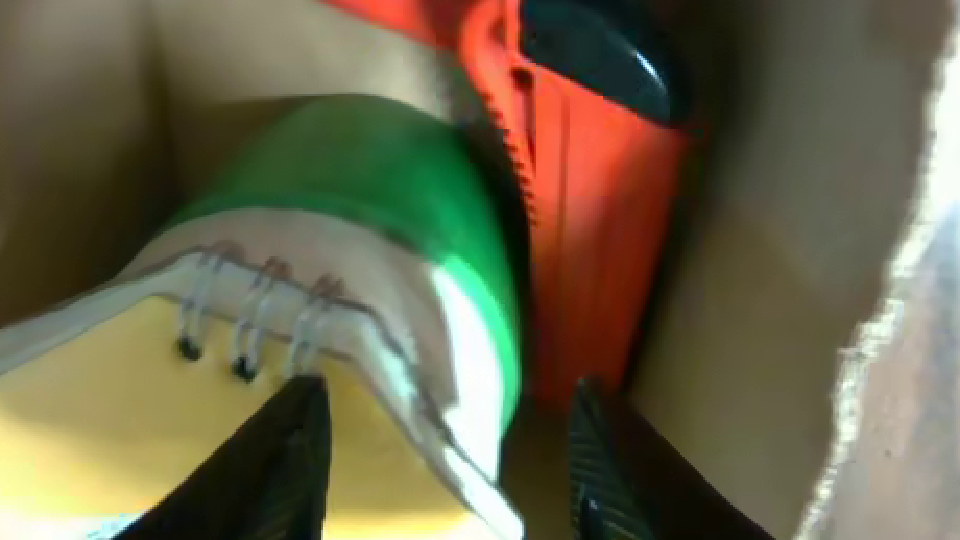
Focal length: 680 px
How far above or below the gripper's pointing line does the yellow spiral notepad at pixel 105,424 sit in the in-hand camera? 10mm down
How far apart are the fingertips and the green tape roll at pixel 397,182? 54mm
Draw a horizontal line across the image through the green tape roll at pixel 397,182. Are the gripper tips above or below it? below
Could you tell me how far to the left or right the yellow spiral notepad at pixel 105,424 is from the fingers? 51mm left
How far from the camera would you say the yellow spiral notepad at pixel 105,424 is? 105mm
